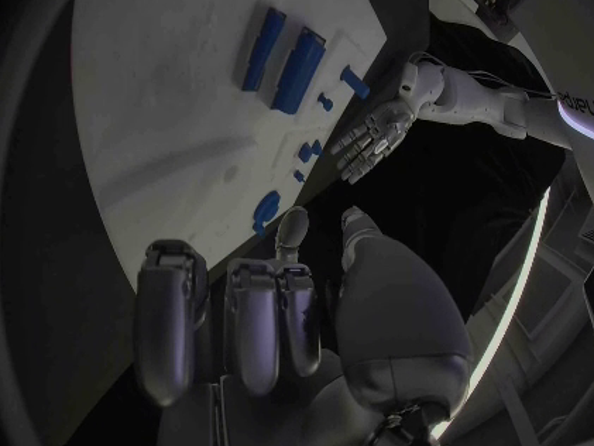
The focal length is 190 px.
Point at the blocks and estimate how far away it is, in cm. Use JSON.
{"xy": [301, 64], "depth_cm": 13.3}
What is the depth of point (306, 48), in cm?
12.5
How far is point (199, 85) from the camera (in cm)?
9.6
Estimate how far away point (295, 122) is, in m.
0.229
